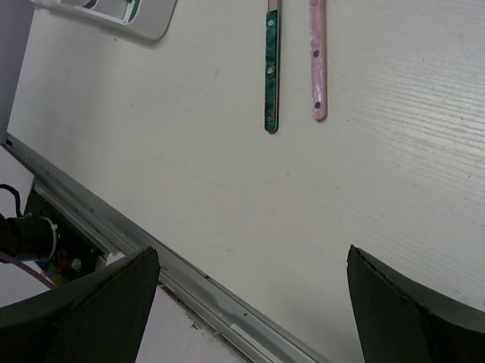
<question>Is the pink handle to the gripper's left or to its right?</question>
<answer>The pink handle? right.</answer>
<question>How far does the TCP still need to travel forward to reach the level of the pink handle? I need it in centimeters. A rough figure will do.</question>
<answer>Estimated 22 centimeters.</answer>
